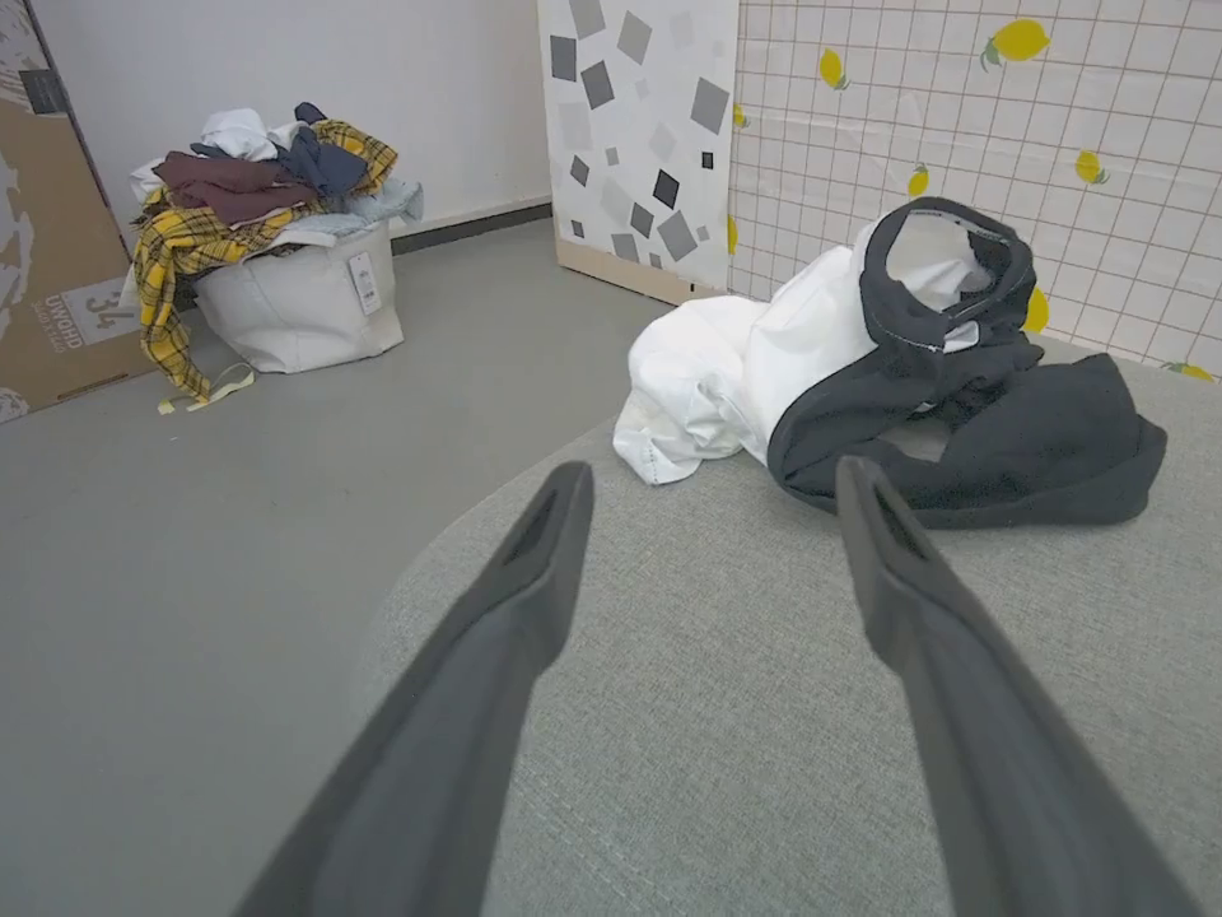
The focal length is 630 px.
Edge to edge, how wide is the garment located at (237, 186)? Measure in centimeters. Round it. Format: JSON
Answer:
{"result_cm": 10}
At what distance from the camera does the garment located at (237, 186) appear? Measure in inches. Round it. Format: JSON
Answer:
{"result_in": 39}
